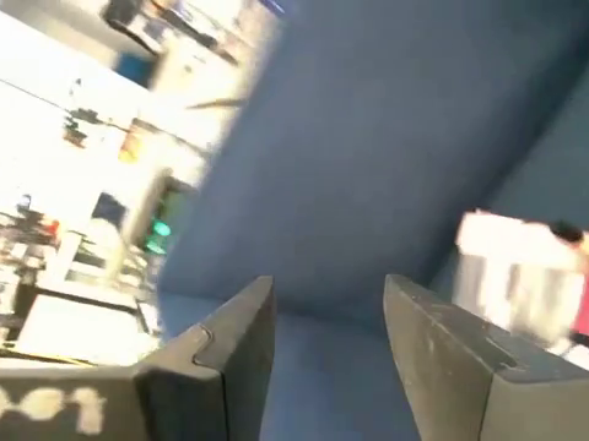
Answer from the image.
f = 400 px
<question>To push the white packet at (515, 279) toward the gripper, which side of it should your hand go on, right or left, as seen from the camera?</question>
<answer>right</answer>
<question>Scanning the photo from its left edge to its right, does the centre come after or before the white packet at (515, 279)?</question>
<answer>before</answer>
